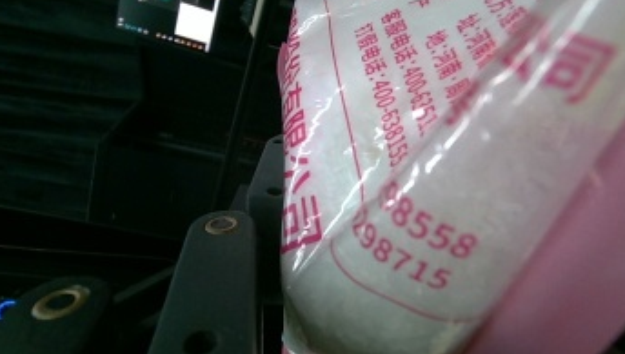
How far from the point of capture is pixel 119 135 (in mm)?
1716

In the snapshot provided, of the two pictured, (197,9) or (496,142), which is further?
(197,9)

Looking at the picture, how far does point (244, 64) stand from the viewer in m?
1.70

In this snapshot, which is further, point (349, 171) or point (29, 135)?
point (29, 135)

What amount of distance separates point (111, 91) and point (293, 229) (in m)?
2.25

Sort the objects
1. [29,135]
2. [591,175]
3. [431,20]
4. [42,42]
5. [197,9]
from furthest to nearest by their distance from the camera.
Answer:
[29,135], [42,42], [197,9], [431,20], [591,175]

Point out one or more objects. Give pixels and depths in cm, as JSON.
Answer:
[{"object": "bag", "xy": [458, 157], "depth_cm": 5.4}]

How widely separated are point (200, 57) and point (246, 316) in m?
1.81

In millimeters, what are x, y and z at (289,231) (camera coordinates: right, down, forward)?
(-4, 10, 75)

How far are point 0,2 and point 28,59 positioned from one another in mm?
259

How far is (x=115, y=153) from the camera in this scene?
166.5cm

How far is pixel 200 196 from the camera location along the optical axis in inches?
71.78

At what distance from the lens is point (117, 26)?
5.377 feet

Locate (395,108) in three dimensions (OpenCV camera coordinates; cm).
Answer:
(1.4, -1.2, 6.6)

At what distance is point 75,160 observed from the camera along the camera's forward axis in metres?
2.18

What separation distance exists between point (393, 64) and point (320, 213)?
0.097 feet

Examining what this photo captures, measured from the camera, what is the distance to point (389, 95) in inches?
2.64

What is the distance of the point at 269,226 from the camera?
0.295 feet
